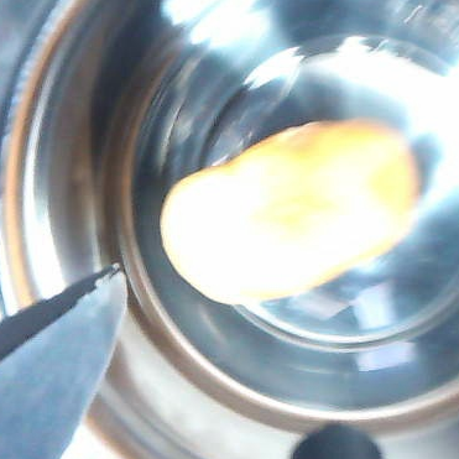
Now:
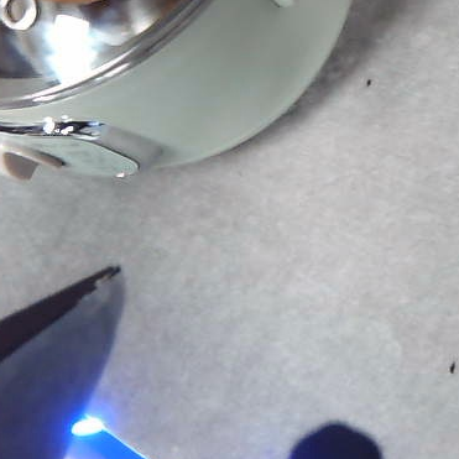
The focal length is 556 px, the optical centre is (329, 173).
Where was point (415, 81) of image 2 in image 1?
out of view
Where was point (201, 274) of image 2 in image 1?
out of view
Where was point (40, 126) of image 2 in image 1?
out of view
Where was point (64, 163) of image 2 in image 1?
out of view
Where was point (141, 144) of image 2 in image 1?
out of view
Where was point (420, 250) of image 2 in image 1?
out of view
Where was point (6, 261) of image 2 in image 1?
out of view
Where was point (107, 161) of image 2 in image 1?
out of view
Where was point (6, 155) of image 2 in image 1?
out of view
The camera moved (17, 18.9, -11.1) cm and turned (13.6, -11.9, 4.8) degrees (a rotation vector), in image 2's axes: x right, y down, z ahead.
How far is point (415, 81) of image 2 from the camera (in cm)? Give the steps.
Match in image 1: out of view, so can't triangulate
Estimated depth ≈ 32.8 cm
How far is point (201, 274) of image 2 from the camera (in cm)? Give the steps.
Match in image 1: out of view, so can't triangulate
Estimated depth ≈ 34.2 cm
